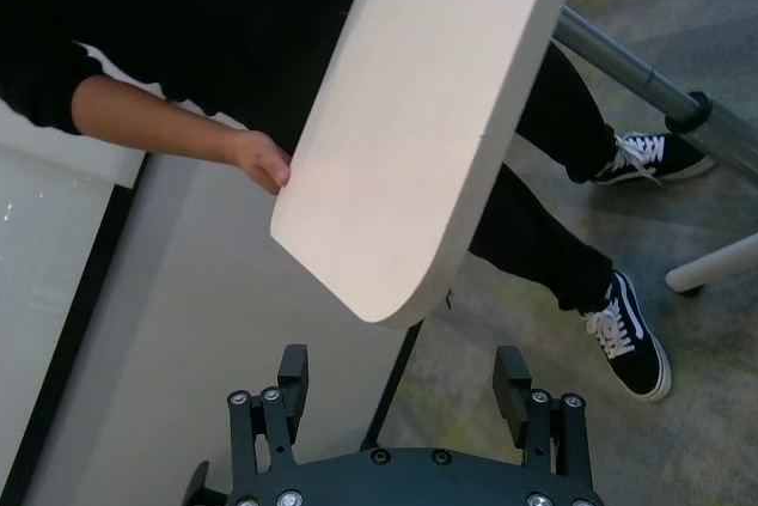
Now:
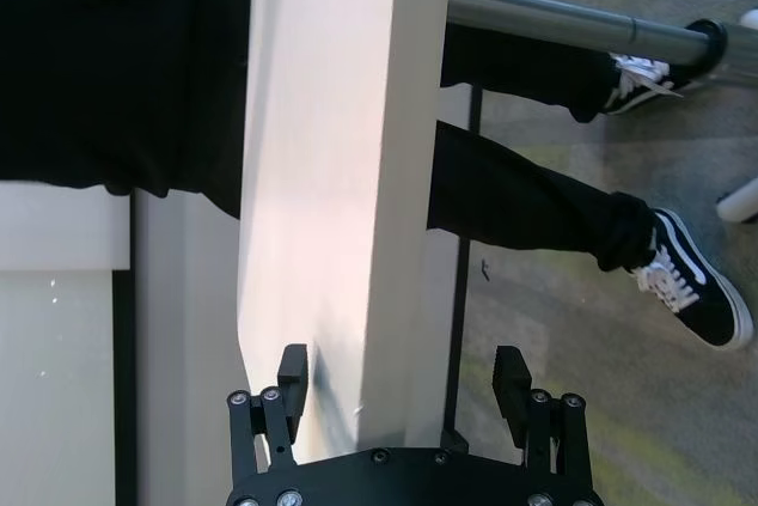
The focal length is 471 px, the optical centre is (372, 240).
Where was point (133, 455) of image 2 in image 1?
[67, 367]
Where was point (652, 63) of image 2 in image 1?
[644, 146]
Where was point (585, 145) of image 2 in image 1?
[570, 206]
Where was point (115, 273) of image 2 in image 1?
[116, 188]
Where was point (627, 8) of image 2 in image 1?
[634, 103]
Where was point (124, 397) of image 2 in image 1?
[80, 308]
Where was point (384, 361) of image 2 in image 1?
[494, 124]
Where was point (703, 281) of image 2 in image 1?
[641, 336]
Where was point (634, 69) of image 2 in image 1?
[628, 149]
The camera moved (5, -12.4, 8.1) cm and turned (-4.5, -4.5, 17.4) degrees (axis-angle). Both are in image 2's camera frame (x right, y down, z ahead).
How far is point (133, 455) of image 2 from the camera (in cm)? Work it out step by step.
Same point in image 1: (67, 367)
Lens distortion: small
With the camera's turn undone = (67, 367) rotated by (4.5, 4.5, -17.4) degrees = (165, 398)
Parallax in y = 398 - 455 = -57 px
Pixels from centre = 398 - 240 = 158 px
Depth = (focal length × move down - pixels from centre × move ahead) / parallax = (471 × (-12.4) - 158 × 8.1) / (-57) = (-5840.4 - 1279.8) / (-57) = -7120.2 / (-57) = 124.9 cm
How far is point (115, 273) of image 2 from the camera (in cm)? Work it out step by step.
Same point in image 1: (116, 188)
Lens distortion: small
With the camera's turn undone = (116, 188) rotated by (4.5, 4.5, -17.4) degrees = (151, 225)
Parallax in y = 225 - 273 = -48 px
Pixels from centre = 225 - 240 = -15 px
Depth = (focal length × move down - pixels from centre × move ahead) / parallax = (471 × (-12.4) - (-15) × 8.1) / (-48) = (-5840.4 - (-121.5)) / (-48) = -5718.9 / (-48) = 119.1 cm
